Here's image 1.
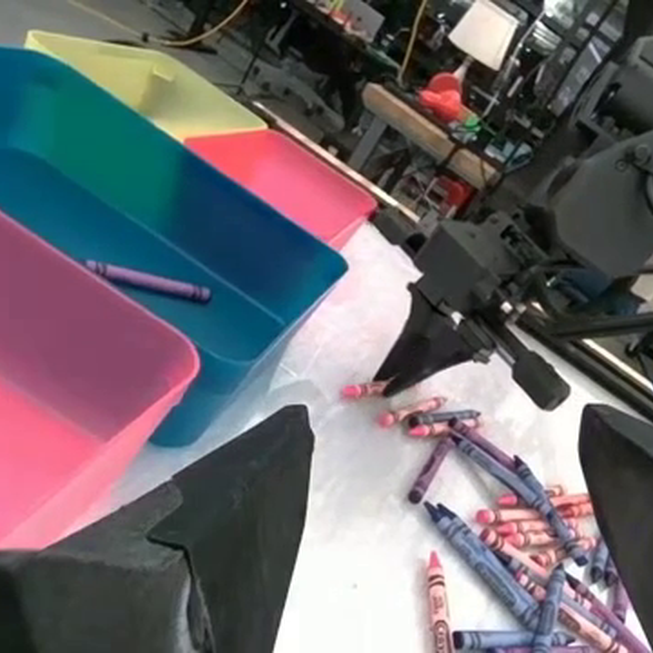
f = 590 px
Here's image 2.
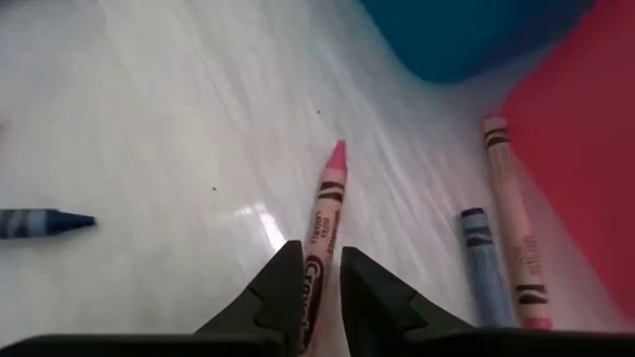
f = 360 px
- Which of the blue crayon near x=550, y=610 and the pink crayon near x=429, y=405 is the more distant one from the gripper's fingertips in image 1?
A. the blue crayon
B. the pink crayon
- B. the pink crayon
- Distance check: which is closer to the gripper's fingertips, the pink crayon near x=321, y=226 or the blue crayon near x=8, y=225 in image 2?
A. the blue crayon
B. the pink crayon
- B. the pink crayon
